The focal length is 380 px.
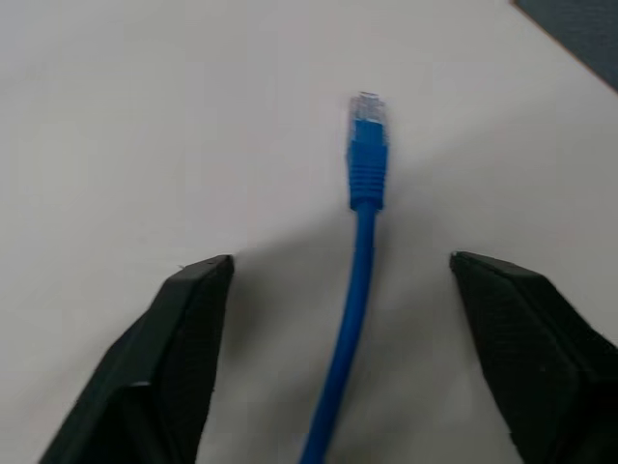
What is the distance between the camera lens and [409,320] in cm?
9.6

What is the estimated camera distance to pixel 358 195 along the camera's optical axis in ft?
0.34

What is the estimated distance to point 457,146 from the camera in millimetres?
115

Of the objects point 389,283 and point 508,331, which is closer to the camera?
point 508,331

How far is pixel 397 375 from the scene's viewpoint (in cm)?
9.1

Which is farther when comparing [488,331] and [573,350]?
[488,331]

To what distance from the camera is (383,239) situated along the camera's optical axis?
0.345 ft

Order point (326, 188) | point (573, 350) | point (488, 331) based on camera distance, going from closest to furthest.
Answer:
1. point (573, 350)
2. point (488, 331)
3. point (326, 188)

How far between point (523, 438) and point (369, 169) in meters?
0.07

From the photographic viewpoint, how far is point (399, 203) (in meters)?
0.11

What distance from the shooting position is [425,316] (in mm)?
96

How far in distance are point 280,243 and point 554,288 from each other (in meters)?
0.07

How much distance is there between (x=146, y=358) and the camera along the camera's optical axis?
0.06 meters

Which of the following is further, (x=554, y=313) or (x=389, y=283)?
(x=389, y=283)

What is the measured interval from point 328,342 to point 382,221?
37mm

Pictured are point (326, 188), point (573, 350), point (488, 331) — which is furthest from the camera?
point (326, 188)

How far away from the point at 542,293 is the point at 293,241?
0.06 meters

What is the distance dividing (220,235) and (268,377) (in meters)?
0.04

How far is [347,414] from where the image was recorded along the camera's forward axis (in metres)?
0.09

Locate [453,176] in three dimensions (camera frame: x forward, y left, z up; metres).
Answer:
(0.111, -0.044, 0.016)

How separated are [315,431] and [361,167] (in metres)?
0.07

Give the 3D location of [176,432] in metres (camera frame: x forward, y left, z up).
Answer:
(0.064, 0.022, -0.034)

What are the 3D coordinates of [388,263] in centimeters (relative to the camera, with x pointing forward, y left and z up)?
(10.2, -2.3, -0.9)
